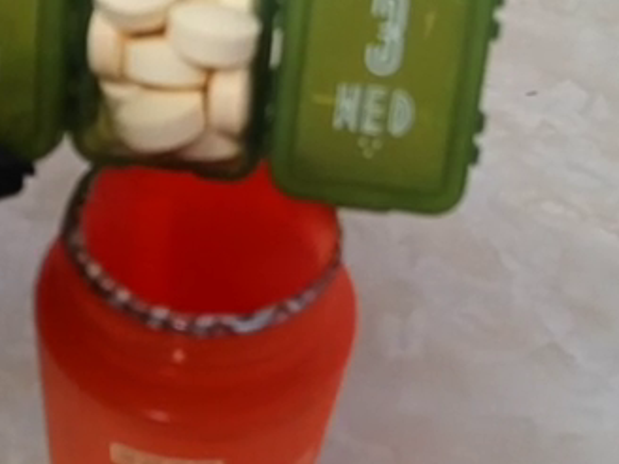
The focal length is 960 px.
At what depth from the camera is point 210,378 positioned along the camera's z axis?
0.445ft

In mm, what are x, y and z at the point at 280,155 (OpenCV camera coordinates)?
(-4, -11, 135)

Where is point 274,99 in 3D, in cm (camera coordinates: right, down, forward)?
(-0.5, -1.9, 13.4)

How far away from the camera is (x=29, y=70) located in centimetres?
13.3

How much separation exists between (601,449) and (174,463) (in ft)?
0.48

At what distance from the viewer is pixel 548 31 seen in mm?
384

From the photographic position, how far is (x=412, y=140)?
0.13m

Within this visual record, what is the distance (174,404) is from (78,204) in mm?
33

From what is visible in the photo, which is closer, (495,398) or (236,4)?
(236,4)

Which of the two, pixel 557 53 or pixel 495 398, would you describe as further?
pixel 557 53

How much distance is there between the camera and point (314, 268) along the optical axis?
13.9 cm

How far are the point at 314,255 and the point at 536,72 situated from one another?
246mm

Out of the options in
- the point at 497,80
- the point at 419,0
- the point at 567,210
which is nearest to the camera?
the point at 419,0

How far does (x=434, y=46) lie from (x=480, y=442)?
143mm

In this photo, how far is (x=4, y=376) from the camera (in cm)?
23.5

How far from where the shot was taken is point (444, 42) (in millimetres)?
129

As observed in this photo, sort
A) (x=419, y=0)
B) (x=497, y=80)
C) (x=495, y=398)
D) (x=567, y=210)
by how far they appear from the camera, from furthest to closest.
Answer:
(x=497, y=80)
(x=567, y=210)
(x=495, y=398)
(x=419, y=0)

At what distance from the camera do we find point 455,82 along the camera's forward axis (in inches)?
5.12

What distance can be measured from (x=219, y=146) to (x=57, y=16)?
0.03 meters

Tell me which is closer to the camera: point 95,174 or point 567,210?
point 95,174

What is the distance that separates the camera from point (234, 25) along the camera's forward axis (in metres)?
0.13

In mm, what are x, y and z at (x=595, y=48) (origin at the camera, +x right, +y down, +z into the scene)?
(116, -74, 381)

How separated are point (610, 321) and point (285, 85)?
18.2cm
